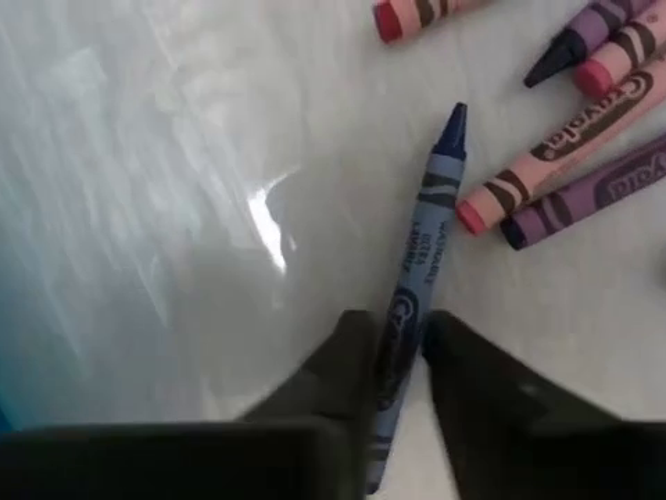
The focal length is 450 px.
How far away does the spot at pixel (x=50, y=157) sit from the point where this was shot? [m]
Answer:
Approximately 0.096 m.
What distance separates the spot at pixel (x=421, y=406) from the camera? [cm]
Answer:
I'd estimate 9.6 cm.
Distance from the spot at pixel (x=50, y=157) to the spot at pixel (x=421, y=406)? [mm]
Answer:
Roughly 94 mm.
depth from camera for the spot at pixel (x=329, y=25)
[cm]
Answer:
Roughly 8.7 cm.
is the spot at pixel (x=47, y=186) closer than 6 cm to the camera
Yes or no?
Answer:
no
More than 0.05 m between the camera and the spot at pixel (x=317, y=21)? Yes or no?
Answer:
yes
